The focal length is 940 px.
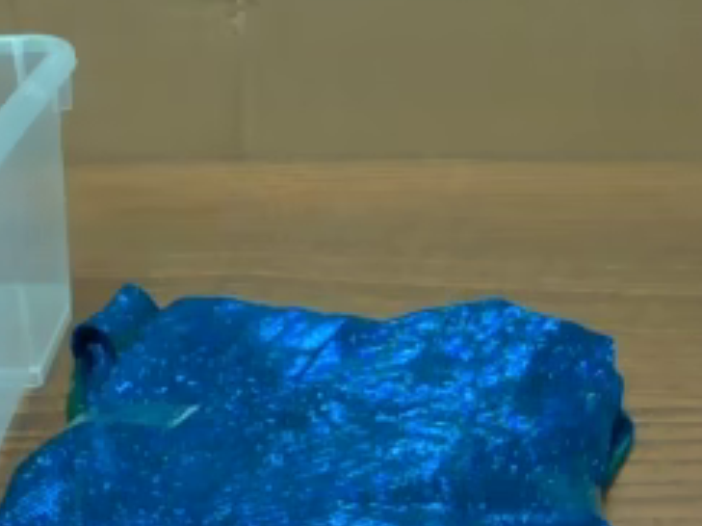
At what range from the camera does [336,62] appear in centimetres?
60.8

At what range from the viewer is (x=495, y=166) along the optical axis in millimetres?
628

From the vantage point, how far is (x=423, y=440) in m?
0.34

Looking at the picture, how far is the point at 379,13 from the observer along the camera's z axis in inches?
23.32

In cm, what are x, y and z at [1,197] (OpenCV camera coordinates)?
(-12.7, -2.4, 33.1)

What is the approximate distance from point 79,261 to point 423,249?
193 mm

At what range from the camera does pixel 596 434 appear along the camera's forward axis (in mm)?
349

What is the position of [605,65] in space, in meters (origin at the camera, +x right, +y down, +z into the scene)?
(0.162, -0.127, 0.604)

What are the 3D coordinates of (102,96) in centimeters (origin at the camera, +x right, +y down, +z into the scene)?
(-16.9, -11.3, 62.3)

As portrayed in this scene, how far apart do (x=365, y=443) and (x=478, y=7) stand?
345 mm

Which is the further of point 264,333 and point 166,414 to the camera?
point 264,333

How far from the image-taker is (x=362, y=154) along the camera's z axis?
0.64 m

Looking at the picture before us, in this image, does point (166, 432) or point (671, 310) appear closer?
point (166, 432)

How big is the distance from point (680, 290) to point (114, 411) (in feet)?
0.97

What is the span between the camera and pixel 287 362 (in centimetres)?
37.5

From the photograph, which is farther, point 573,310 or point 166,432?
point 573,310

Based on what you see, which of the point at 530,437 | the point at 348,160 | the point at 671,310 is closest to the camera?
the point at 530,437

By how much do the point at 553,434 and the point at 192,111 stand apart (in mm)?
380

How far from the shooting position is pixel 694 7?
0.59 metres

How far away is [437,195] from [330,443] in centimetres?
27.9

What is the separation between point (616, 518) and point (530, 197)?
0.878 feet

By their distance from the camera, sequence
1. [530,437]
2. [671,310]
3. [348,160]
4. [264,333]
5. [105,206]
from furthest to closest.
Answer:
1. [348,160]
2. [105,206]
3. [671,310]
4. [264,333]
5. [530,437]

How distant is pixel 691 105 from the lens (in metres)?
0.61
